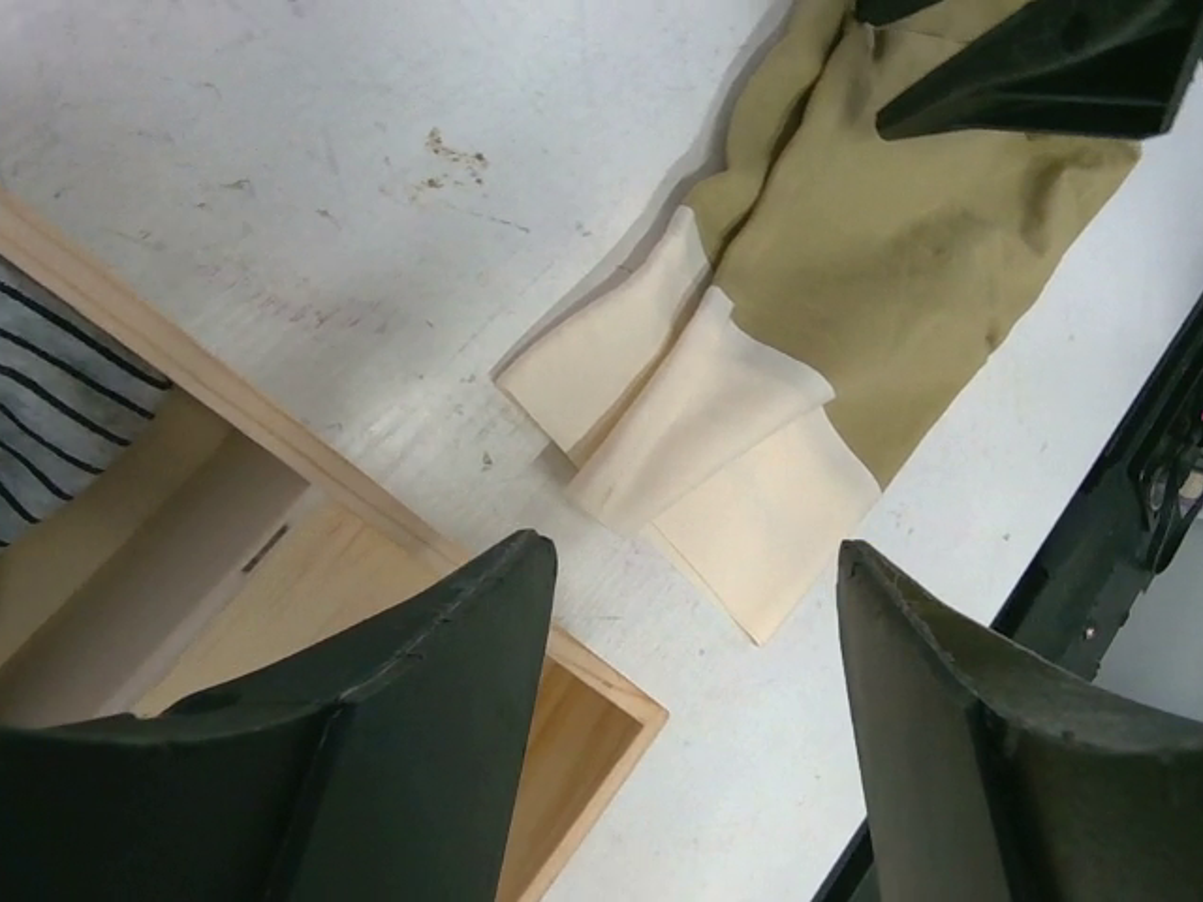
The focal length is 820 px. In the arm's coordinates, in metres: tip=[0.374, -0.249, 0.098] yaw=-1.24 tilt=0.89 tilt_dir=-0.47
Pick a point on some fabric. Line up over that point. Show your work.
Fabric: pixel (743, 386)
Spot straight below the gripper: (481, 447)
Gap right in the picture ≈ 0.074 m
Gap up in the picture ≈ 0.009 m
Picture right, in the arm's axes = (cos(yaw), sin(yaw)) = (cos(-1.24), sin(-1.24)) = (0.325, -0.946)
Picture up, in the arm's axes = (-sin(yaw), cos(yaw)) = (0.946, 0.325)
Move = gap right × picture right + gap up × picture up = 0.074 × (0.325, -0.946) + 0.009 × (0.946, 0.325) = (0.033, -0.067) m
Target = tip + move = (0.374, -0.249) + (0.033, -0.067) = (0.407, -0.316) m
Distance to move = √(0.033² + (-0.067)²) = 0.075 m
Lined up before the move (within 0.02 m)? 0.075 ≥ 0.02, so no
